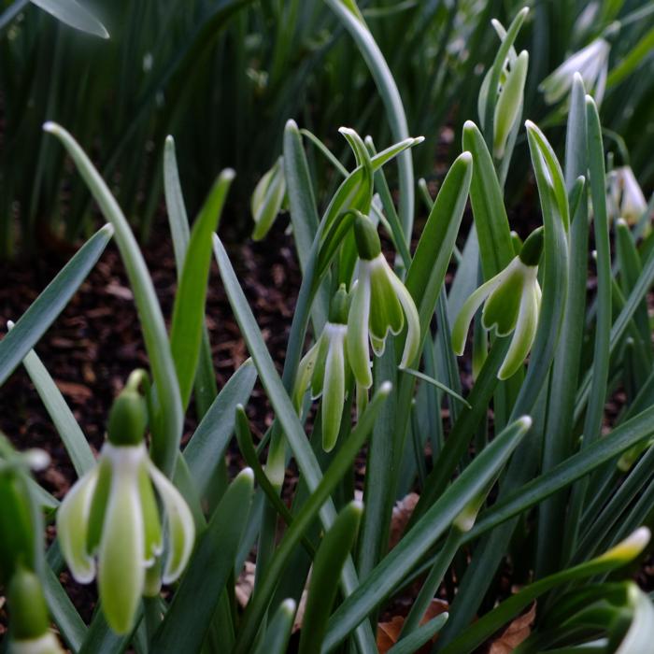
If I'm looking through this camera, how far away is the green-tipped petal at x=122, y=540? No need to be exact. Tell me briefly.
Approximately 8 inches.
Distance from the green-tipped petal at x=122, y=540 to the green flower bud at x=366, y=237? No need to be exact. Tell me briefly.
approx 3 inches
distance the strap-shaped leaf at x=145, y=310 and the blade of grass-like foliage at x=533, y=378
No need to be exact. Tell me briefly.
I get 4 inches.
